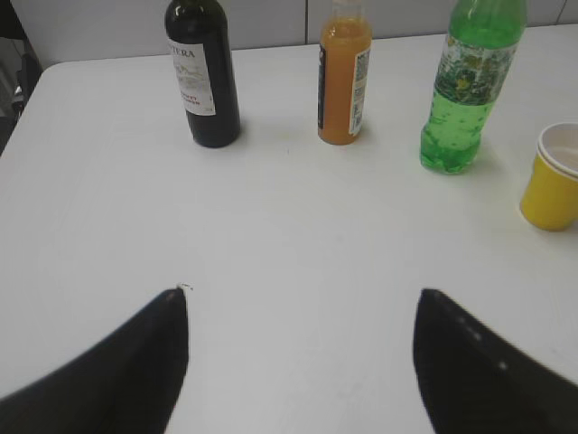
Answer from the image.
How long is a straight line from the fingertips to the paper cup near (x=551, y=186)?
13.5 inches
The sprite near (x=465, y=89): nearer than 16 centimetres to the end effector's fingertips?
no
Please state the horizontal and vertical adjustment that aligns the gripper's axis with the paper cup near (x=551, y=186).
right by 8.5 inches and down by 1.8 inches
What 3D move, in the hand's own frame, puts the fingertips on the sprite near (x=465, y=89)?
right by 5.7 inches, up by 1.2 inches and forward by 11.5 inches
